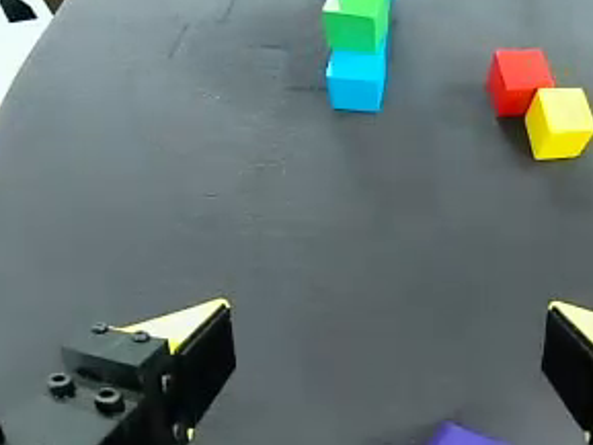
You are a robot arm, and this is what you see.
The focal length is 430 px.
1. I want to know how far point (150, 154) is from the camera.
10.7 inches
2. I want to know how far point (210, 423) is from the camera.
8.0 inches
3. I want to know how far point (183, 189) is from the camera.
10.1 inches
